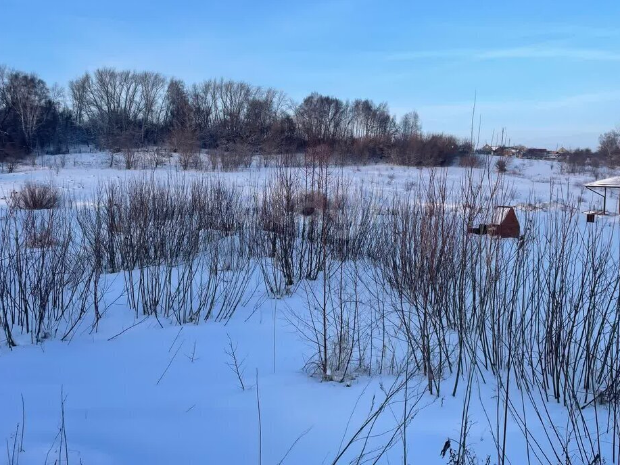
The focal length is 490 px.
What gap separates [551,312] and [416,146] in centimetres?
3041

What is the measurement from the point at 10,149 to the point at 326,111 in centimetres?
2751

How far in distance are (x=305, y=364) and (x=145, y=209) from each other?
317cm

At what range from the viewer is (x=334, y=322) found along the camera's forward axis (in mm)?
4541

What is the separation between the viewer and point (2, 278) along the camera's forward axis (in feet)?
14.6

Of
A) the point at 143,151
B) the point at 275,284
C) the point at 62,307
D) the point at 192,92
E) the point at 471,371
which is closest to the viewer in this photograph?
the point at 471,371

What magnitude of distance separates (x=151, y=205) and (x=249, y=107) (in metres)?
29.3

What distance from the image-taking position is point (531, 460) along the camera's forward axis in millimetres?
2766

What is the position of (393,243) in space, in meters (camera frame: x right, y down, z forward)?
(0.98, 0.13, 5.70)

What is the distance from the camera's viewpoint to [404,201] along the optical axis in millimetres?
6653

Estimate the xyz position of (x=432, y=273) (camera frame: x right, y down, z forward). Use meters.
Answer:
(0.97, 0.33, 3.87)

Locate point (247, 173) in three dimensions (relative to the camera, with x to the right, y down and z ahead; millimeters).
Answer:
(-2896, -2754, 22576)

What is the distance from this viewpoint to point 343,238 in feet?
23.1

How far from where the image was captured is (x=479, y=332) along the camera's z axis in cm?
382

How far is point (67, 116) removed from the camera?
39813 mm

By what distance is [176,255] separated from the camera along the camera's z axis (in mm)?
6072

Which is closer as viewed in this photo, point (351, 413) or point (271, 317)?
point (351, 413)

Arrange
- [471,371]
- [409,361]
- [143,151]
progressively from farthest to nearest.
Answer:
[143,151], [409,361], [471,371]

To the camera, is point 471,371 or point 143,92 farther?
point 143,92

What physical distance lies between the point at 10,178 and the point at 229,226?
16179 mm

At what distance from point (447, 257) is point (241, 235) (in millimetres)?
3689

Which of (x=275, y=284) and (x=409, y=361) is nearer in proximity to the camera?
(x=409, y=361)

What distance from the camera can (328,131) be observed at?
292 inches
